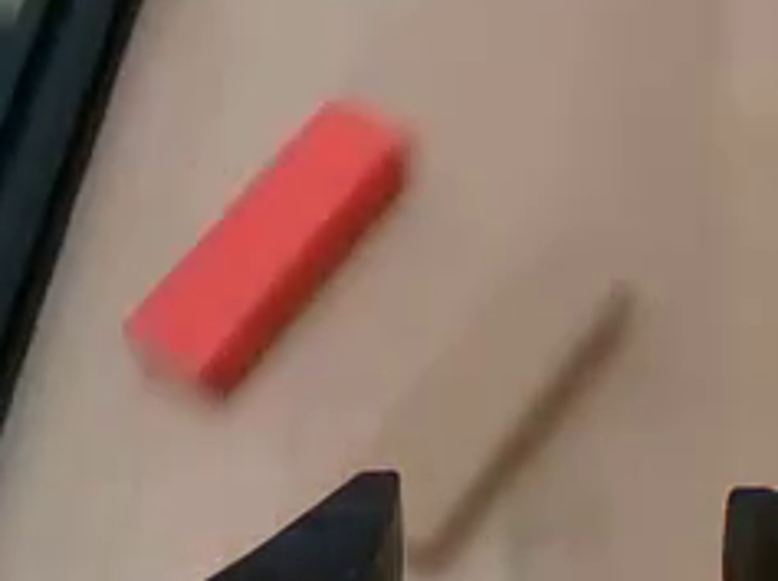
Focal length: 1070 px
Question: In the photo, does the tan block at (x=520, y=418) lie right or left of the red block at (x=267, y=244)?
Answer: right

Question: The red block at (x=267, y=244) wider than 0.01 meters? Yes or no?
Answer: Yes.

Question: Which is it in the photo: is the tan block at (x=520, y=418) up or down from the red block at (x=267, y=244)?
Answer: down

